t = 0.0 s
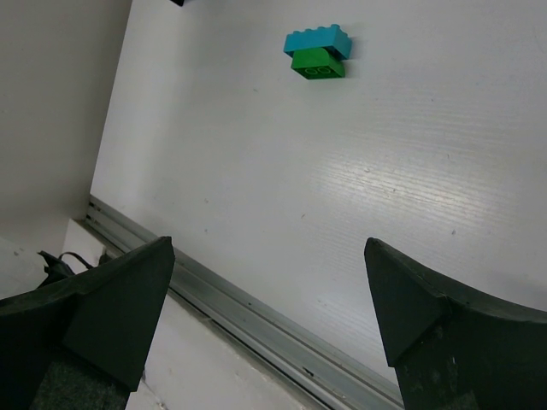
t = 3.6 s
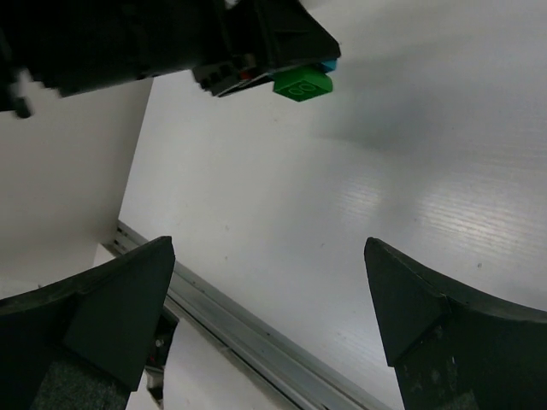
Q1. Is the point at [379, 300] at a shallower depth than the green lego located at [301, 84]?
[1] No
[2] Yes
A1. 2

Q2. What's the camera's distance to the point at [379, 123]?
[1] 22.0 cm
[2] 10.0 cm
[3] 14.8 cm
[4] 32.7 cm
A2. 4

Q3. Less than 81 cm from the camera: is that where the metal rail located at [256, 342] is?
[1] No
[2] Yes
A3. 2

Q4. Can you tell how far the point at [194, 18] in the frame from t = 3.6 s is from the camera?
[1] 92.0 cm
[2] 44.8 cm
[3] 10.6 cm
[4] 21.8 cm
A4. 4

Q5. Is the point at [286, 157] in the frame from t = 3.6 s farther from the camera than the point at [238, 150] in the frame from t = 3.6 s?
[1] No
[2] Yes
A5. 1

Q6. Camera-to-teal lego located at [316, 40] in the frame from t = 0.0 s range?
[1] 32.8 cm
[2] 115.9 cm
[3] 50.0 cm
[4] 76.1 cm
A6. 1

